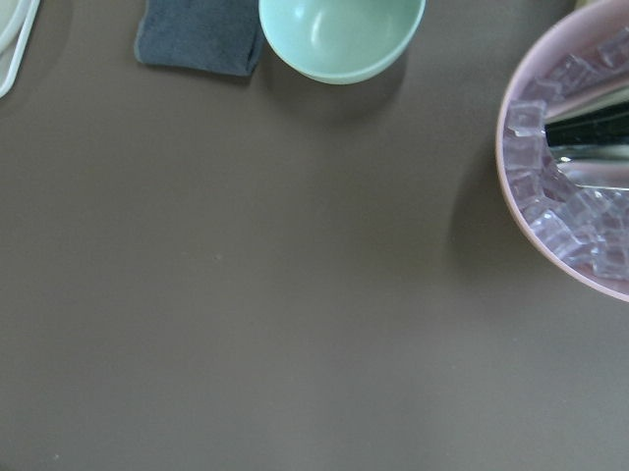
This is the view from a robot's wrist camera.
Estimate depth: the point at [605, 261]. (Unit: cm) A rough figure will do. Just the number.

31

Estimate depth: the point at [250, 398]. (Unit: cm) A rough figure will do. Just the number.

40

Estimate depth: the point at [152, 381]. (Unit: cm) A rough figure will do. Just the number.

42

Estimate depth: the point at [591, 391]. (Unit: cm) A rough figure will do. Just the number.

35

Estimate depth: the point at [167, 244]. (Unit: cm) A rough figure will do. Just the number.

43

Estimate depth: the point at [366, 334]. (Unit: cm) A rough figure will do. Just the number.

39

